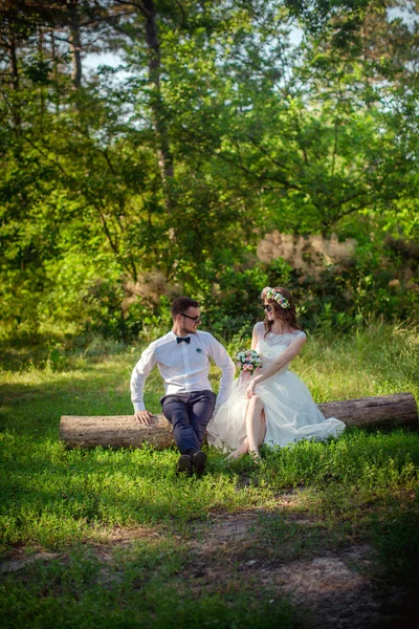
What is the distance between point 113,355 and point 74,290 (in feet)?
8.28

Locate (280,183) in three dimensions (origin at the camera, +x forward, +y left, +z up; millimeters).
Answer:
(13227, -1473, 2716)

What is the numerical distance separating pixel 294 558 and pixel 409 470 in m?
1.60

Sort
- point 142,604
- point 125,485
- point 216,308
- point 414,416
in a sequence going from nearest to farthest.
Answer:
1. point 142,604
2. point 125,485
3. point 414,416
4. point 216,308

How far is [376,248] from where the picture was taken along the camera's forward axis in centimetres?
1189

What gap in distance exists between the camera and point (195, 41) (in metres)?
13.0

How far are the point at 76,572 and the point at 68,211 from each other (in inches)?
382

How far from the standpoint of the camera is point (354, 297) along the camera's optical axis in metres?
11.2

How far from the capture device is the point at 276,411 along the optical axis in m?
6.02

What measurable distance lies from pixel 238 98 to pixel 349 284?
4.27 metres

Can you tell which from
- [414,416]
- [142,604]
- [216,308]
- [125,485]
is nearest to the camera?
[142,604]

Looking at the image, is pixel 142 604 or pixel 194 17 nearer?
pixel 142 604

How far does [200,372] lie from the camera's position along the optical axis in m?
6.15

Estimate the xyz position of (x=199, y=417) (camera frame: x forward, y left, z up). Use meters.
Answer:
(5.88, 0.09, -0.95)

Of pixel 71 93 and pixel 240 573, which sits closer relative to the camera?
pixel 240 573

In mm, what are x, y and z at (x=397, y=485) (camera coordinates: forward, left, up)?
(4871, -1442, -1314)

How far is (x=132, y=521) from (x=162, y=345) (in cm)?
204

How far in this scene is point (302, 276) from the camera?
1143cm

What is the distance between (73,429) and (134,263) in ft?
23.2

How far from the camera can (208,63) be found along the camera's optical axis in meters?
12.9

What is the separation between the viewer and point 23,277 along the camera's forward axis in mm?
13195

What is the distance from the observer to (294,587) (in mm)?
3490

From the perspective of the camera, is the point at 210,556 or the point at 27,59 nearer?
the point at 210,556
